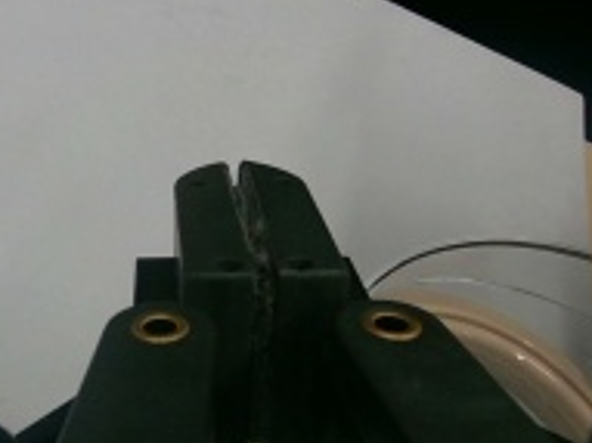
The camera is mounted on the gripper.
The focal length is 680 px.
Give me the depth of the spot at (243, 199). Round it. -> 11 cm
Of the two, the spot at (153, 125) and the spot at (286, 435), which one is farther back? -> The spot at (153, 125)
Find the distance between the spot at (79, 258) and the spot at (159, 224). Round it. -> 4 cm
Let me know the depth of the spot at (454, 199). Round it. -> 34 cm
